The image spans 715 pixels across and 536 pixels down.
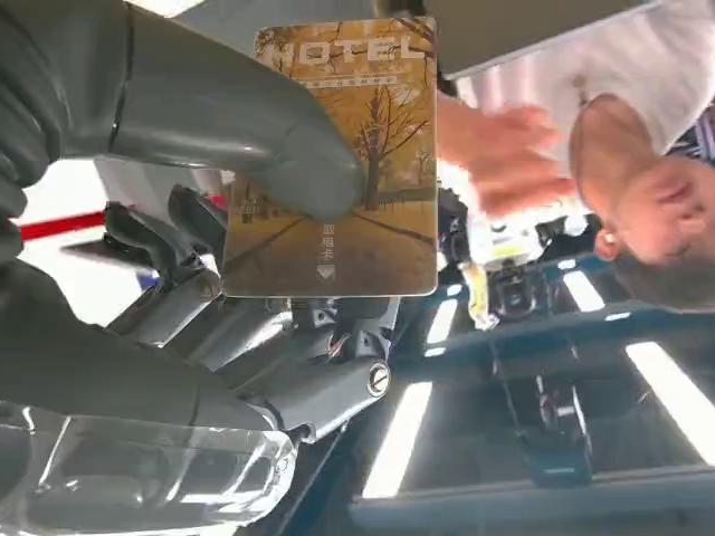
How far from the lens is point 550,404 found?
1858 millimetres

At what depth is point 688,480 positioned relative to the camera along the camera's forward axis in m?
1.767

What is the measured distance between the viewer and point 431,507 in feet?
7.088

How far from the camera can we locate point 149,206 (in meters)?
1.292

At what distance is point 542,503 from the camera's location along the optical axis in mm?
1962

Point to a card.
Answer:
(392, 168)

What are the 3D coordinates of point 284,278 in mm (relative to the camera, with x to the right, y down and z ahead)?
(-18, 3, 121)

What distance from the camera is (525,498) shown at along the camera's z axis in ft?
6.510

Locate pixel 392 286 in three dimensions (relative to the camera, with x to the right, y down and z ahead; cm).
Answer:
(0.9, 0.5, 11.8)

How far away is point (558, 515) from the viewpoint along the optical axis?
1.948 metres

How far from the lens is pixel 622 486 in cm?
184.6
